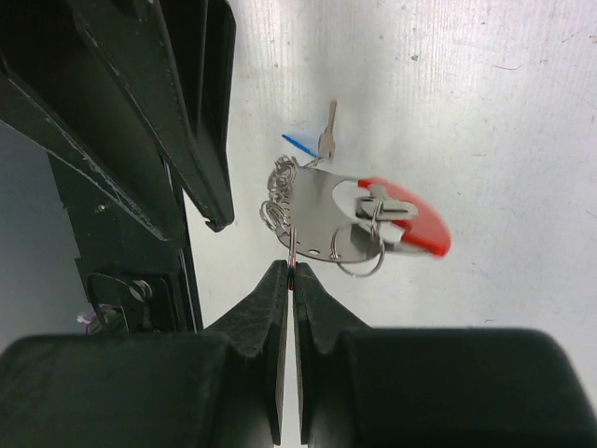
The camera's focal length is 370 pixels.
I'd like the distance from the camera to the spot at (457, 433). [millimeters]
28 millimeters
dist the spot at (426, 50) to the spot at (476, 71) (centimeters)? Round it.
4 centimeters
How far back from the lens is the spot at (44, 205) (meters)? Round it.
0.43 meters
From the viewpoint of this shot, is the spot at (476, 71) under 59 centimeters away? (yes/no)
yes
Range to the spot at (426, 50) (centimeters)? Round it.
29 centimeters
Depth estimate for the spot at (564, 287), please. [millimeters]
331 millimeters
